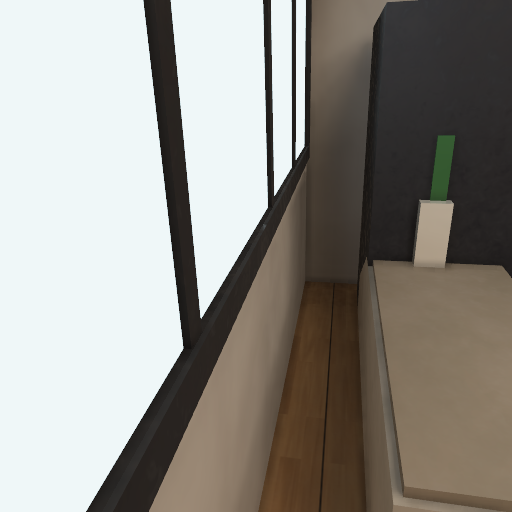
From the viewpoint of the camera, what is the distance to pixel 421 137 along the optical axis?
1639 millimetres

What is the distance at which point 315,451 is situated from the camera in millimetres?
1644

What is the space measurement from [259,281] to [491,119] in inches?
41.98

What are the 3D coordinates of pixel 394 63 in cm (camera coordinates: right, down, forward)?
(50.1, -69.7, 156.2)

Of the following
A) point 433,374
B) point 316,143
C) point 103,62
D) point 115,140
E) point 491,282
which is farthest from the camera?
point 316,143

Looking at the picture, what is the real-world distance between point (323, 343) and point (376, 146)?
1.095m

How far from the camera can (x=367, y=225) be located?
6.649 ft

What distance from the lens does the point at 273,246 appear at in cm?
150.3

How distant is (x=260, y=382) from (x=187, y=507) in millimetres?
664

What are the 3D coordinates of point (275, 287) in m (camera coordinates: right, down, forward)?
(0.072, 0.116, 1.595)

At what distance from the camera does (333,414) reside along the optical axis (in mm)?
1821

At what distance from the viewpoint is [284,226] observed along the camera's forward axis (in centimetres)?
177.4

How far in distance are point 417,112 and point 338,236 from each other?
1.300 m

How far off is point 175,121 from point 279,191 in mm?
779

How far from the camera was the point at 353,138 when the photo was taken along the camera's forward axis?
2.590 m

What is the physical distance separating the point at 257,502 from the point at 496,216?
1.373 meters

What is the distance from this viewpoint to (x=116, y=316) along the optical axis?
352 millimetres

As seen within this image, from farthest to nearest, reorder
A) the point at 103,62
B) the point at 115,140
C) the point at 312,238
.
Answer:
the point at 312,238
the point at 115,140
the point at 103,62

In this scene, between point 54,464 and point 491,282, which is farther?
point 491,282

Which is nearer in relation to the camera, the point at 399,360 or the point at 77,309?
the point at 77,309

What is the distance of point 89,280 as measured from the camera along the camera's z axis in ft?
1.023

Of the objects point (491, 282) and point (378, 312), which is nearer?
point (378, 312)

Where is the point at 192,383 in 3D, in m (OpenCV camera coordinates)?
(-0.072, 0.144, 0.487)
